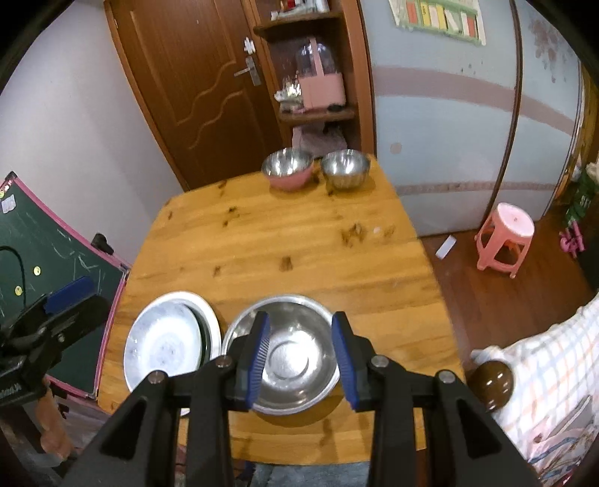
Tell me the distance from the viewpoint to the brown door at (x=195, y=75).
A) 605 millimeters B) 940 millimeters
B
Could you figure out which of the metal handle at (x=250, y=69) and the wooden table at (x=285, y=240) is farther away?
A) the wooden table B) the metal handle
B
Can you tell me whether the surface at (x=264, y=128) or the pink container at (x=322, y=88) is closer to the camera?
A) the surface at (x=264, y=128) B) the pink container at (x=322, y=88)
B
